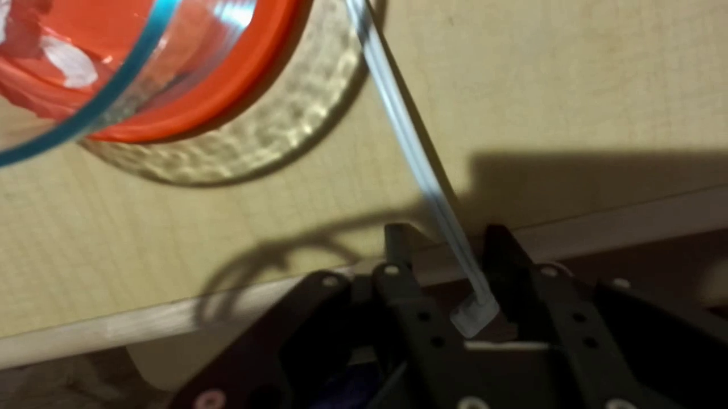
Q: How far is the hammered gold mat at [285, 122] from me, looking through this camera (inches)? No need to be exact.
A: 6 inches.
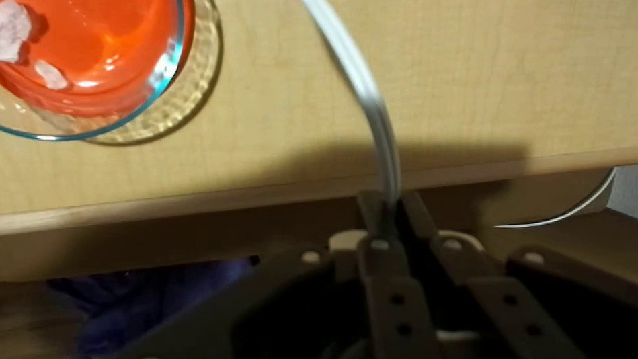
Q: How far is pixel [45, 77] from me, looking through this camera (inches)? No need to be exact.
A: 13 inches.
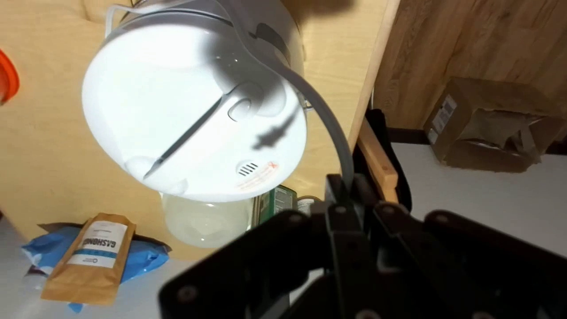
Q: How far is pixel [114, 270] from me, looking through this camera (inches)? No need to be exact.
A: 31 inches.
